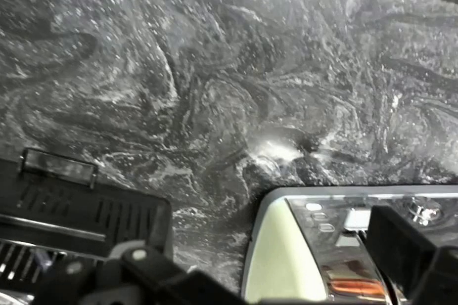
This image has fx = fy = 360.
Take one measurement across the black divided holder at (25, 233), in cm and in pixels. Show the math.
Physical size ~ 13.8 cm
Edge pixels: (24, 292), (28, 148)
Size in the image = sqrt((28 - 24)**2 + (292 - 148)**2) = 144 px
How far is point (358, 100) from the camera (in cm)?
37.7
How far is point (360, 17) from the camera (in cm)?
33.5
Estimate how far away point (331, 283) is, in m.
0.310
